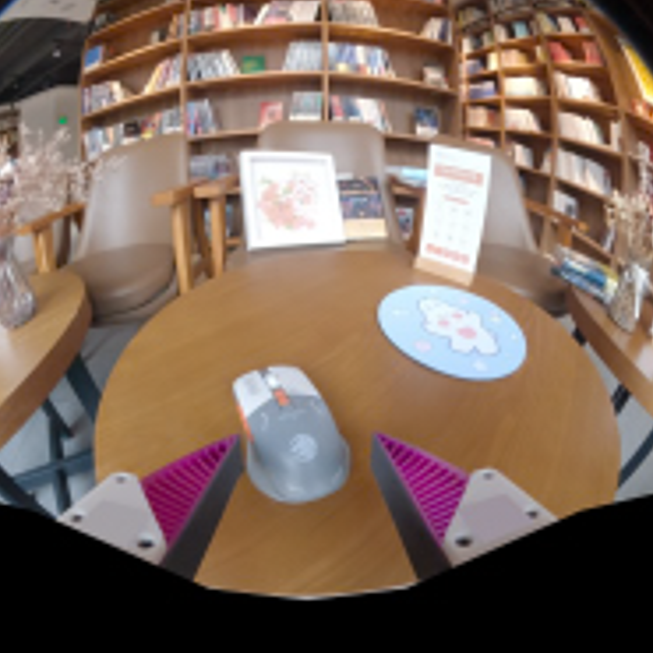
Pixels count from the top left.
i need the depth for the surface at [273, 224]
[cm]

approximately 81.1 cm

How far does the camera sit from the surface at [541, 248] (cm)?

approximately 208.8 cm

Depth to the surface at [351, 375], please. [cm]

approximately 29.0 cm

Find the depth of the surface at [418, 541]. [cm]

approximately 8.0 cm

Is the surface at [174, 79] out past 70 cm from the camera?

yes

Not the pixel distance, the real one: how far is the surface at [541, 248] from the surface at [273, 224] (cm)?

approximately 239.3 cm

